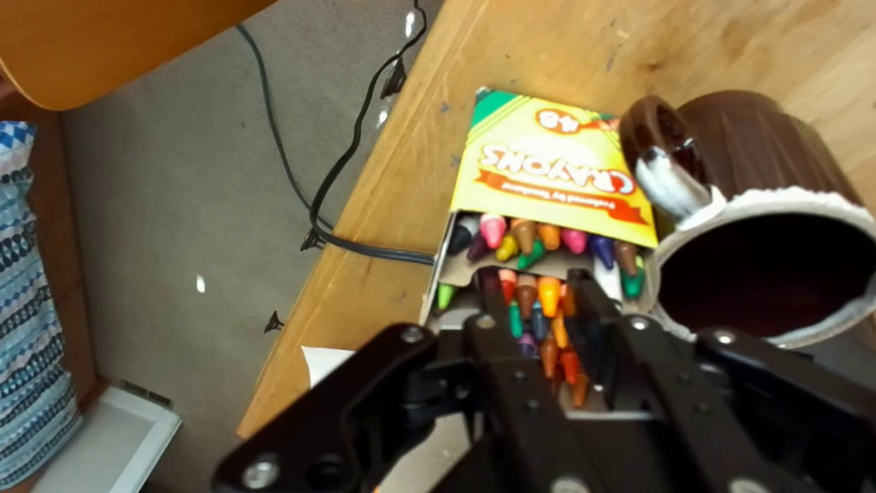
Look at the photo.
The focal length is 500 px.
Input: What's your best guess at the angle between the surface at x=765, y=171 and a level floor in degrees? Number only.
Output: 87
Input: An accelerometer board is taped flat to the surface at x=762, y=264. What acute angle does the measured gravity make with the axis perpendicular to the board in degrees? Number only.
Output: 60
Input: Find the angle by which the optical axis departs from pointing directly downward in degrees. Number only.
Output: 46
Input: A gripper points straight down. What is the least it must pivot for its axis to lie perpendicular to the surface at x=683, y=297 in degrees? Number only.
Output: 62
